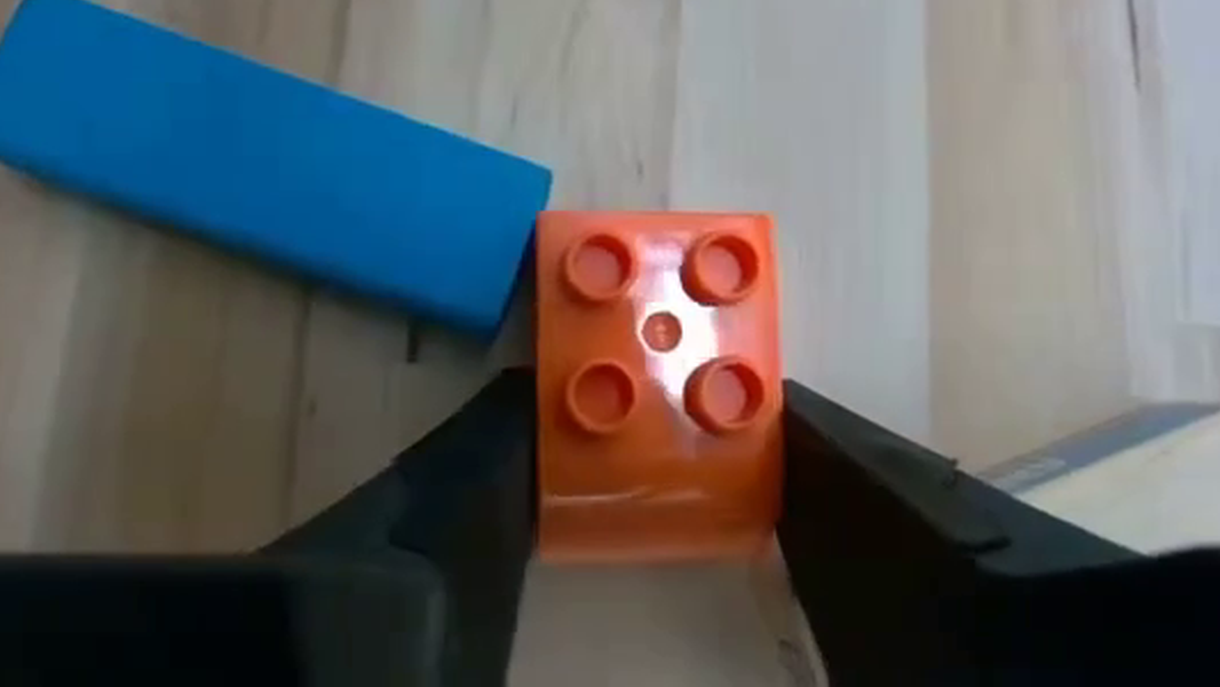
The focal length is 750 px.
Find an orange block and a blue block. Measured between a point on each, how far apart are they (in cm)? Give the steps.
Orange block: at (655, 278), depth: about 9.4 cm
Blue block: at (156, 124), depth: about 9.7 cm
Offset in the image plane: about 6.8 cm
Depth offset = 9.7 - 9.4 = 0.3 cm
Total distance = sqrt(offset in the image plane^2 + depth offset^2) = sqrt(6.8^2 + 0.3^2) = 6.8 cm
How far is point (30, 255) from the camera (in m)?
0.107
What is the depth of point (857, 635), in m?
0.077
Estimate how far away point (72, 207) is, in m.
0.109
